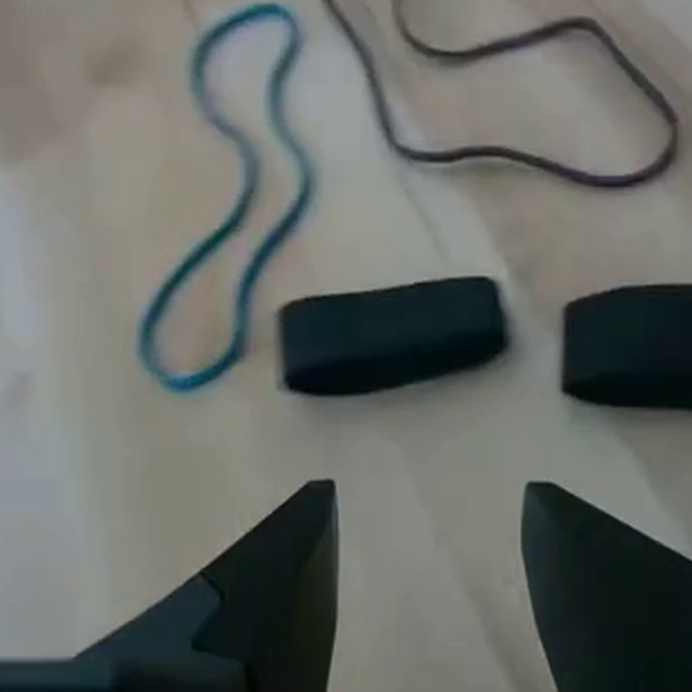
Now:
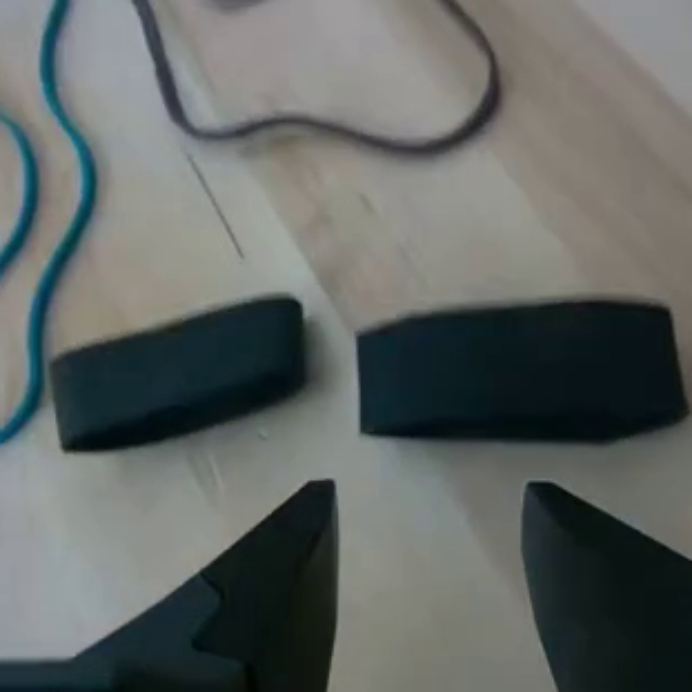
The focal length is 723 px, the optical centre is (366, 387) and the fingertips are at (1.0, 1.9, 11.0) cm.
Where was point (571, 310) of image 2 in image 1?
out of view
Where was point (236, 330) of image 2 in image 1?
[444, 298]
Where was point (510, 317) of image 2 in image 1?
[690, 293]
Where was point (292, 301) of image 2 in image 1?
[492, 283]
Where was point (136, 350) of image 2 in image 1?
[354, 305]
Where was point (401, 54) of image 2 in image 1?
[595, 114]
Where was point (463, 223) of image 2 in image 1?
[645, 242]
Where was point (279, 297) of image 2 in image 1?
[481, 278]
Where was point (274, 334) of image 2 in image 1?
[478, 304]
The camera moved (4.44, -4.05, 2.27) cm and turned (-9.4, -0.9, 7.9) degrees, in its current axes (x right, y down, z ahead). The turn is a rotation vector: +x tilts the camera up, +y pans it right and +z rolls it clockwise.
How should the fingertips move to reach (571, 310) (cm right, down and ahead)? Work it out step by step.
Same point in image 1: out of view, so can't triangulate
Estimated depth ≈ 11.8 cm
Right of the camera = (x - centre x) * depth / focal length = (571 - 366) * 11.8 / 723 = 3.3 cm
Down from the camera = (y - centre y) * depth / focal length = (310 - 387) * 11.8 / 723 = -1.3 cm
Offset = (right, down, depth) - fingertips = (3.3, -1.3, 11.8) - (1.0, 1.9, 11.0) = (2.3, -3.2, 0.8) cm
Between the fingers? no
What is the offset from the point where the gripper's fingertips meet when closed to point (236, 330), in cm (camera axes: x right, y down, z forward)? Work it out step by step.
Same point in image 1: (444, 298)
Lens distortion: small
Without the rotation = (444, 298) rotated by (9.4, 0.9, -7.9) degrees = (437, 163)
Shift in x = 437 - 236 = 201 px
Pixels from centre = 437 - 366 = 71 px
Depth = (focal length * move right - pixels from centre * move ahead) / shift = (723 * 4.44 - 71 * 2.27) / 201 = (3210.12 - 161.17) / 201 = 3048.95 / 201 = 15.2 cm
Right of the camera = (x - centre x) * depth / focal length = (236 - 366) * 15.2 / 723 = -2.7 cm
Down from the camera = (y - centre y) * depth / focal length = (330 - 387) * 15.2 / 723 = -1.2 cm
Offset = (right, down, depth) - fingertips = (-2.7, -1.2, 15.2) - (1.0, 1.9, 11.0) = (-3.7, -3.1, 4.2) cm
Between the fingers? no
